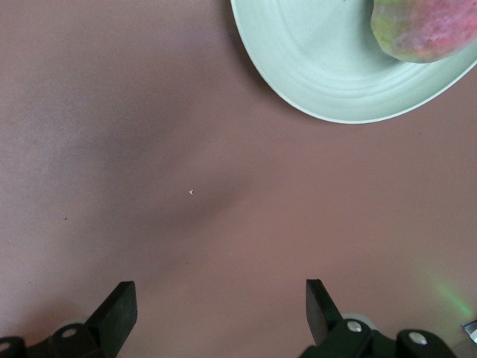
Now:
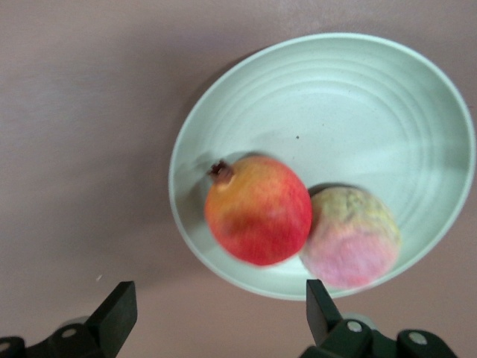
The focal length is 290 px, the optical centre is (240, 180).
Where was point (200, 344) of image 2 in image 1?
[311, 227]
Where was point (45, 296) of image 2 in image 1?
[151, 235]
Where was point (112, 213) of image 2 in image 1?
[184, 107]
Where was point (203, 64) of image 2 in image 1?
out of view
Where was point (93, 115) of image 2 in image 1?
out of view
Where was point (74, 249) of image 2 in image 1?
[160, 168]
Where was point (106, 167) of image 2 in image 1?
[161, 51]
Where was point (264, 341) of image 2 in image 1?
[372, 198]
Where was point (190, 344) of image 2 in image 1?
[301, 232]
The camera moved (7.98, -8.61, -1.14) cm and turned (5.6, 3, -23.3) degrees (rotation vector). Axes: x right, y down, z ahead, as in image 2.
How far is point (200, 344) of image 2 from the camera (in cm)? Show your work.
In image 1: (311, 227)
Lens distortion: small
Without the rotation = (311, 227) rotated by (-5.6, -3, 23.3) degrees = (267, 277)
Parallax in x = 267 - 200 = 67 px
Pixels from centre = 267 - 240 = 27 px
Depth = (focal length × move right - pixels from centre × move ahead) / parallax = (290 × 7.98 - 27 × (-1.14)) / 67 = (2314.2 - (-30.78)) / 67 = 2344.98 / 67 = 35.0 cm
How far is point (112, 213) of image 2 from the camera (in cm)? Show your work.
In image 1: (184, 107)
Lens distortion: small
Without the rotation = (184, 107) rotated by (-5.6, -3, 23.3) degrees = (197, 116)
Parallax in y = 116 - 213 = -97 px
Pixels from centre = 116 - 180 = -64 px
Depth = (focal length × move down - pixels from centre × move ahead) / parallax = (290 × (-8.61) - (-64) × (-1.14)) / (-97) = (-2496.9 - 72.96) / (-97) = -2569.86 / (-97) = 26.5 cm
